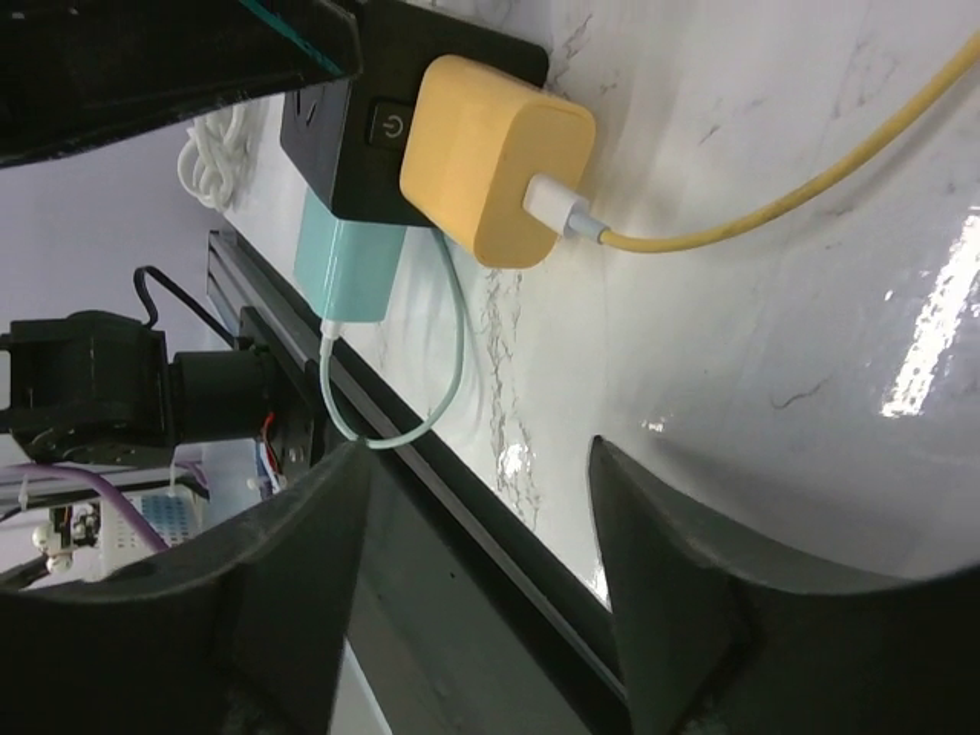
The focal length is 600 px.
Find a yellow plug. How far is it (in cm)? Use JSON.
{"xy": [487, 130], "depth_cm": 13.7}
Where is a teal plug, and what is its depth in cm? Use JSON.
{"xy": [345, 267], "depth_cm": 19.9}
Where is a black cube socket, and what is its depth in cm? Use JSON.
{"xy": [345, 129], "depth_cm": 15.8}
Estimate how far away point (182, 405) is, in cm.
37.2
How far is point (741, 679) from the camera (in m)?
0.060
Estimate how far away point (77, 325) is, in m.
0.339
